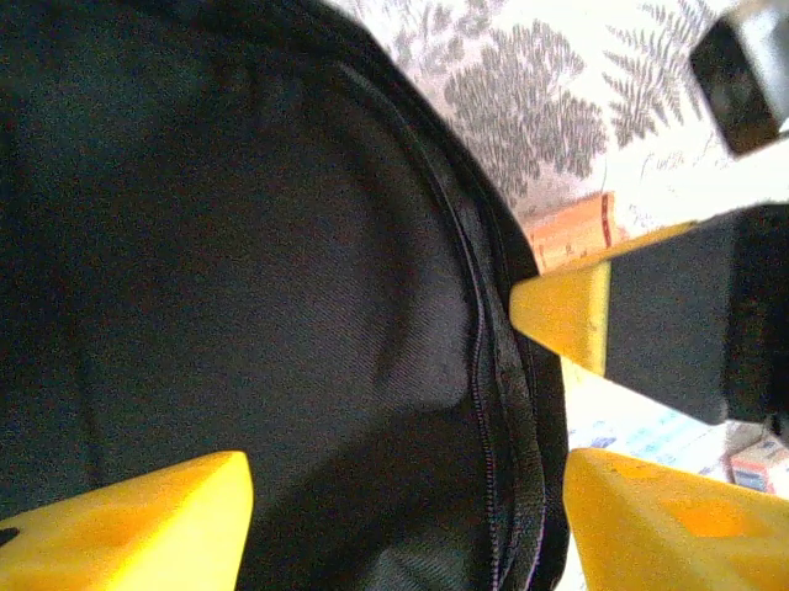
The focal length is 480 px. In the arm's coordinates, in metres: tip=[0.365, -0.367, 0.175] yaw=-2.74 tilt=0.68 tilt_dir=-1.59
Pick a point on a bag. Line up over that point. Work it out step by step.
Bag: at (264, 261)
Going straight down, the gripper lands at: (337, 430)
Gap right in the image ~ -0.026 m
Gap up in the image ~ 0.060 m
Image right, in the arm's axes = (cos(yaw), sin(yaw)) = (cos(-2.74), sin(-2.74)) = (-0.920, -0.391)
Image up, in the arm's axes = (-sin(yaw), cos(yaw)) = (0.391, -0.920)
Move = gap right * image right + gap up * image up = -0.026 * (-0.920, -0.391) + 0.060 * (0.391, -0.920) = (0.047, -0.045) m
Goal = tip + move = (0.365, -0.367) + (0.047, -0.045) = (0.412, -0.412) m
Distance to move = sqrt(0.047**2 + (-0.045)**2) = 0.065 m
Lined up to begin with (within 0.02 m)? 0.065 >= 0.02, so no
